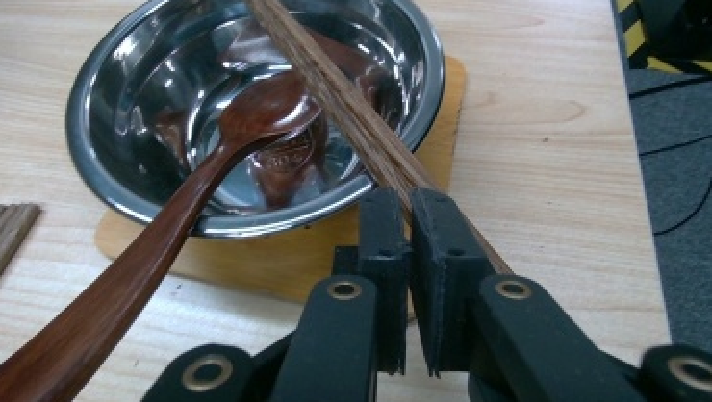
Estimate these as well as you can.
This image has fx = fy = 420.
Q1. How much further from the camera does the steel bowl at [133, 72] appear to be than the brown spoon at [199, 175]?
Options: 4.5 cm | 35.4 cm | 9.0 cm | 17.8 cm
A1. 4.5 cm

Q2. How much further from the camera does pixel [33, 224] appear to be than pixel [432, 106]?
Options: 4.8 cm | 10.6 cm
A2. 4.8 cm

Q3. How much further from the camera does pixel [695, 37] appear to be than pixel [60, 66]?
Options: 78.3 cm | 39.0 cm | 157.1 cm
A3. 78.3 cm

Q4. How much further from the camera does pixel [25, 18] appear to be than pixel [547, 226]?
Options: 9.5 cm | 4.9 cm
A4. 9.5 cm

